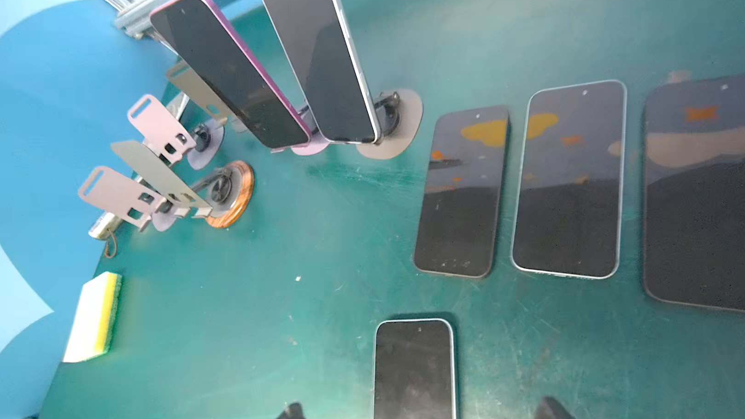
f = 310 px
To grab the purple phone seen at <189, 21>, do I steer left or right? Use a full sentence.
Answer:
For alignment with the purple phone seen at <189, 21>, the direction of travel is left.
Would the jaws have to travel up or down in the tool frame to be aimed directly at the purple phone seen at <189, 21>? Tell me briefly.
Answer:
Shift up.
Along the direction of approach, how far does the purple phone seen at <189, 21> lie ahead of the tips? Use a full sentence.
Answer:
Along where the gripper points, the separation between its tips and the purple phone seen at <189, 21> is 24.7 centimeters.
